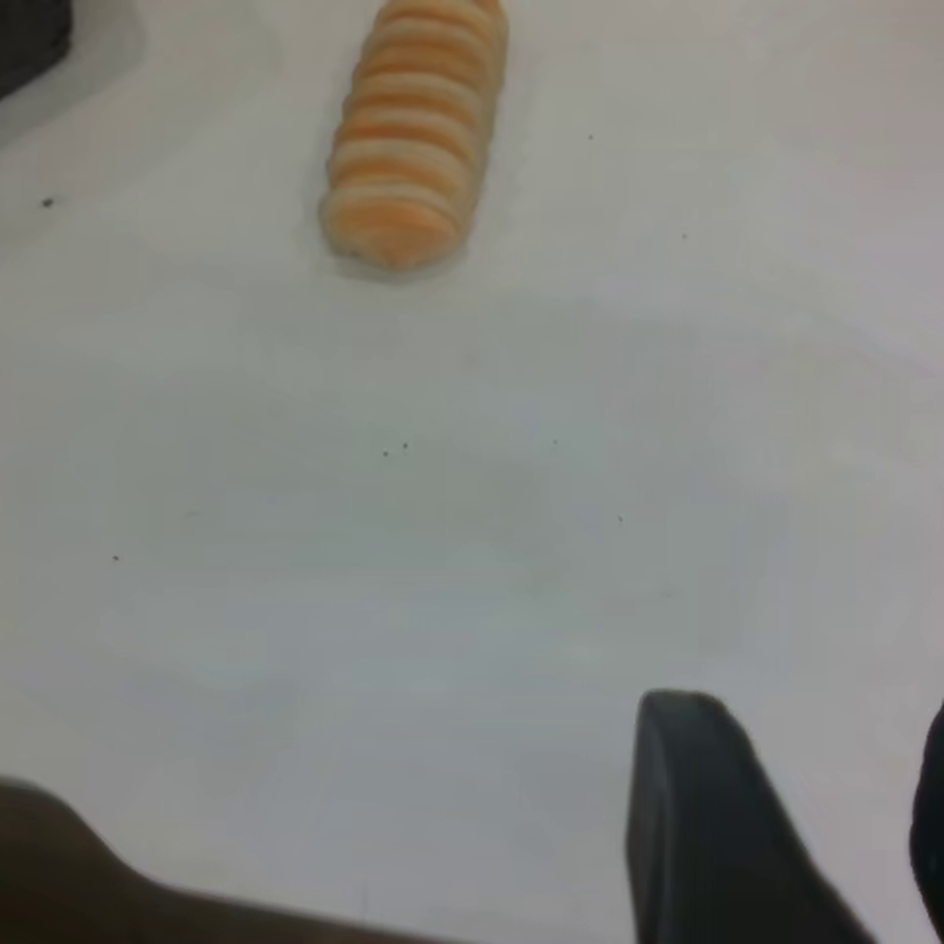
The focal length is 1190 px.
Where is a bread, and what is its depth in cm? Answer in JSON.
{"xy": [419, 107], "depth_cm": 49.2}
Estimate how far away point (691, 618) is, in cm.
44.1
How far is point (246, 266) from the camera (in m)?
0.51
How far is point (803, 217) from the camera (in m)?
0.52
